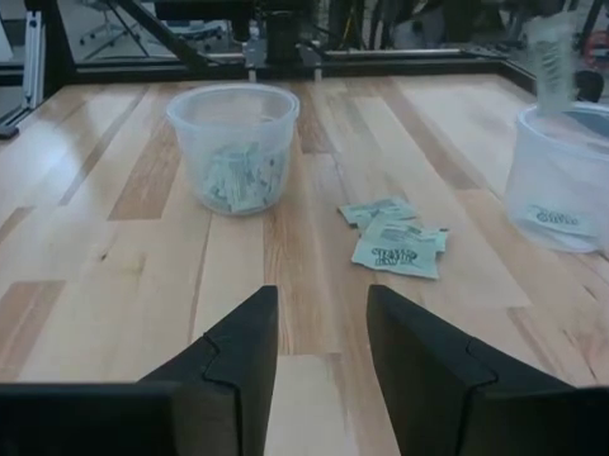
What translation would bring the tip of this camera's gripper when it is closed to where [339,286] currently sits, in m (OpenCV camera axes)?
(0.018, 0.022, 0.177)

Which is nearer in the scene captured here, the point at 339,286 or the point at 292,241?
the point at 339,286

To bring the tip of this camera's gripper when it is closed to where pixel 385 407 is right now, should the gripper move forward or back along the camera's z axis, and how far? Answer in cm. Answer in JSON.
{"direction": "forward", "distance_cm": 10.5}

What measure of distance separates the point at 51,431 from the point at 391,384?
69mm

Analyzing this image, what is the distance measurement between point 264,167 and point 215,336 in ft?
0.846

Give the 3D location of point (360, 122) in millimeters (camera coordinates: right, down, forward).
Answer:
(72, -136, 531)

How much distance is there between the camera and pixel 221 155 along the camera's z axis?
305 millimetres

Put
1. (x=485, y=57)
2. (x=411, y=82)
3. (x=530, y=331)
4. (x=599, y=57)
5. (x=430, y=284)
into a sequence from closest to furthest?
(x=530, y=331) < (x=430, y=284) < (x=411, y=82) < (x=485, y=57) < (x=599, y=57)

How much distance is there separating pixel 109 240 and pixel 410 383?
301 millimetres

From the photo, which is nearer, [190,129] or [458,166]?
[190,129]

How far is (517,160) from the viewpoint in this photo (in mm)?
313

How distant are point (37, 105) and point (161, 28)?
0.734 ft

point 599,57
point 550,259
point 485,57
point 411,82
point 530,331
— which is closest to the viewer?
point 530,331

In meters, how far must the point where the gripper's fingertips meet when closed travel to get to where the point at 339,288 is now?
0.178

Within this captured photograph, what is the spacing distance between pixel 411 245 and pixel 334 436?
0.164m

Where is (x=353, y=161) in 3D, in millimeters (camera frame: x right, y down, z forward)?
(51, -71, 441)

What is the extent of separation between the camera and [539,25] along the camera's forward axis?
27.4 centimetres

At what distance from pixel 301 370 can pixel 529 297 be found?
16.6 centimetres

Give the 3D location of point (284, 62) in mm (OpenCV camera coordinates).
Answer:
(-33, -272, 673)

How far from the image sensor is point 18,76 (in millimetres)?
663

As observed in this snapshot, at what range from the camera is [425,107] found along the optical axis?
0.582 metres

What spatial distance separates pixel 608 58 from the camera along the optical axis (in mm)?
3674

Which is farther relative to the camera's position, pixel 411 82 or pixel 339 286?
pixel 411 82

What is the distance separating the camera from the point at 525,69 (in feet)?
2.202

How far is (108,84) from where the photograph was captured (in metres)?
0.662

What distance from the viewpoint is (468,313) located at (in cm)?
27.0

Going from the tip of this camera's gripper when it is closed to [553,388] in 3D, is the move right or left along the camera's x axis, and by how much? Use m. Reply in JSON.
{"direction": "right", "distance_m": 0.030}
